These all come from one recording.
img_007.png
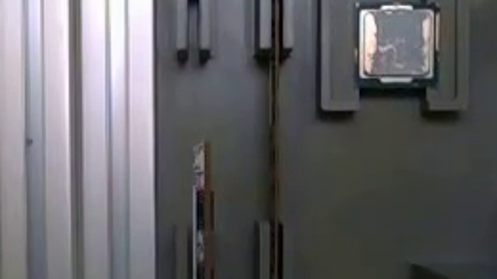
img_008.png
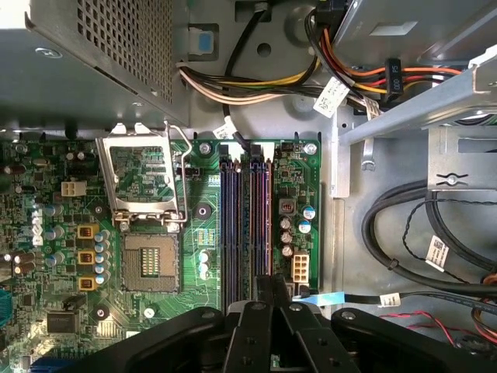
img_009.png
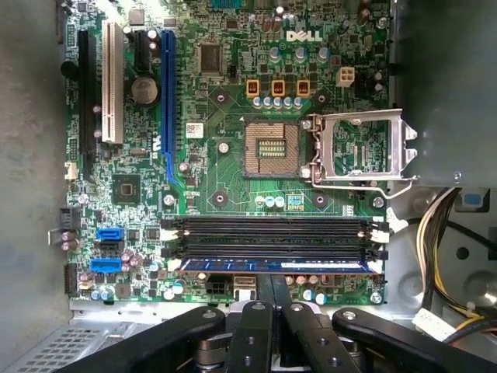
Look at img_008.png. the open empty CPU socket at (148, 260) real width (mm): 40
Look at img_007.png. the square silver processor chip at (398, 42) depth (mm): 327
